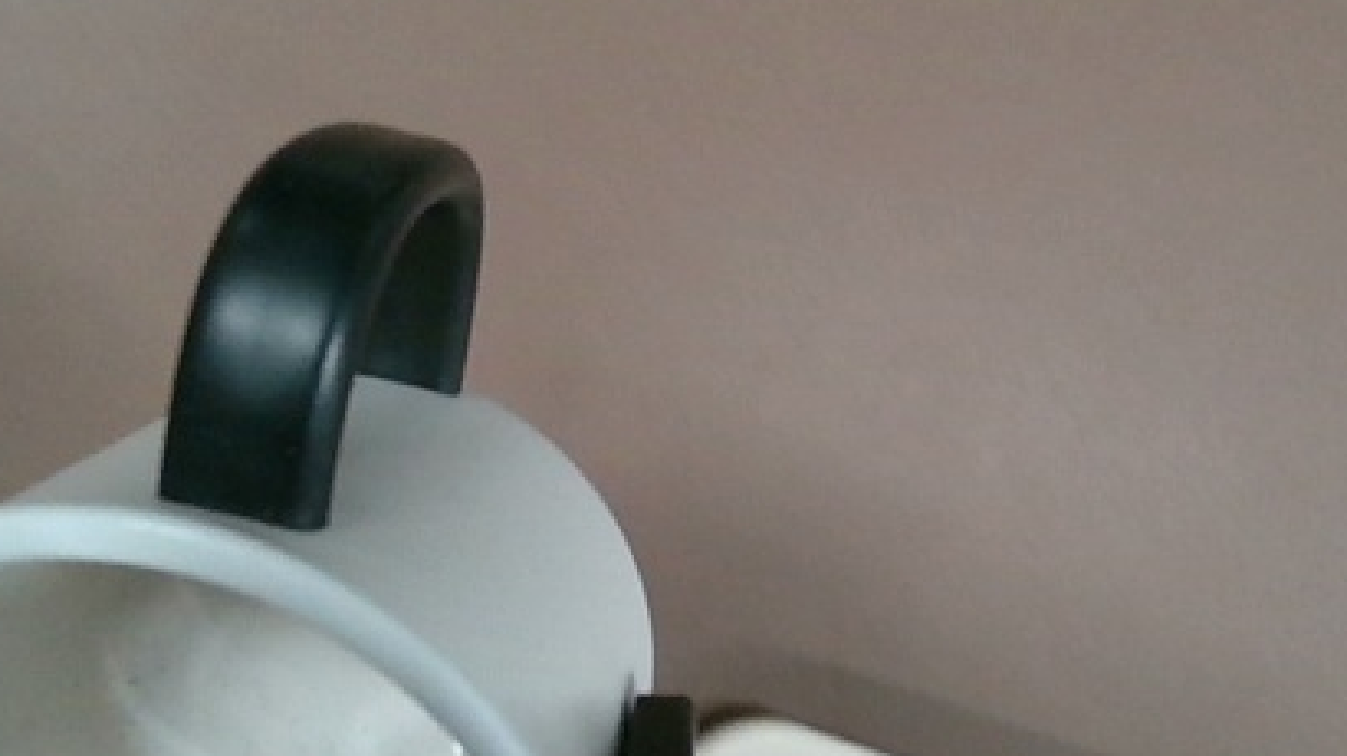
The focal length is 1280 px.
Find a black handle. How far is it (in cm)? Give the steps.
Location: (346, 254)
Opposite edges: (285, 523), (374, 129)
Span in pixels = √((374 - 285)² + (523 - 129)²) = 404 px
Physical span ≈ 3.6 cm
Depth = focal length · physical span / span in pixels = 1280 · 3.6 / 404 = 11.4 cm
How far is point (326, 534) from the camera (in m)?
0.109
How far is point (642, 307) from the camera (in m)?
0.400
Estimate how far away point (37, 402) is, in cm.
35.7
